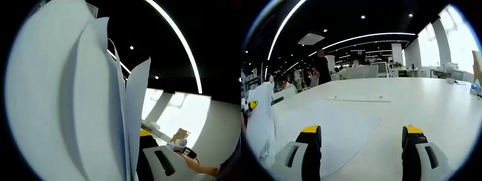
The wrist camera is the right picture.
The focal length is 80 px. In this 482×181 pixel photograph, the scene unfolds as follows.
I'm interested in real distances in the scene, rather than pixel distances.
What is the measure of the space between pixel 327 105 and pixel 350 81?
53.3cm

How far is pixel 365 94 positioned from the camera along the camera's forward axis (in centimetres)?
36.4

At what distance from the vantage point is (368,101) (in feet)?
0.95

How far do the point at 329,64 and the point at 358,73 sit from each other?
531.3 cm

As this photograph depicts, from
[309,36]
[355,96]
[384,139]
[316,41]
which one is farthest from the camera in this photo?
[316,41]

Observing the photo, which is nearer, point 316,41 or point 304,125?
point 304,125

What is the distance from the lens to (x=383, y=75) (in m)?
2.06

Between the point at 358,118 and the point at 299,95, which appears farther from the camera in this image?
the point at 299,95

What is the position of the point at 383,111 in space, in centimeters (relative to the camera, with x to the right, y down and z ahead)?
(6.2, 5.6, 21.0)

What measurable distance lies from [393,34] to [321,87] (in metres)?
4.84

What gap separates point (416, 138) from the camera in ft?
0.21

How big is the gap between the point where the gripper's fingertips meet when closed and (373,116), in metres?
0.07

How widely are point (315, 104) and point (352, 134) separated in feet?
0.81

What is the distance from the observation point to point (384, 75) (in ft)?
6.70

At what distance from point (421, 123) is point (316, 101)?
40.5 cm

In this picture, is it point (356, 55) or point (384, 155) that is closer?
point (384, 155)

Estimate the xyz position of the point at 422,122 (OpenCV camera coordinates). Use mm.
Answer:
(139, 70, 131)

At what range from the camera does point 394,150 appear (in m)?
0.09

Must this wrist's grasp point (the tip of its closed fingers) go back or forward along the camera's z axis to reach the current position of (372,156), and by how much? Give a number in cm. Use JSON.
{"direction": "back", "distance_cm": 4.0}

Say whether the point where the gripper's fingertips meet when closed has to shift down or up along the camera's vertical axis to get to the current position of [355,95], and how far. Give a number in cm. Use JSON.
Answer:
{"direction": "up", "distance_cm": 3.7}

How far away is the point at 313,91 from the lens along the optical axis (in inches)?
22.50

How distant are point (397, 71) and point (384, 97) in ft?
9.33

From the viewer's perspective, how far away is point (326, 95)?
1.406ft

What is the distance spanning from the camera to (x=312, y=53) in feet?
13.53

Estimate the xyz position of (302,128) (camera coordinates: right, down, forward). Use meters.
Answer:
(-0.155, 0.097, 0.149)

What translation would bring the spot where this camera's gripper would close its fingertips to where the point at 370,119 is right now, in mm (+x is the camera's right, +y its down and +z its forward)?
(11, 13, 55)

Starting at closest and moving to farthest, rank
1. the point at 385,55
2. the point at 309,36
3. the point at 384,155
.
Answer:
the point at 384,155 → the point at 309,36 → the point at 385,55
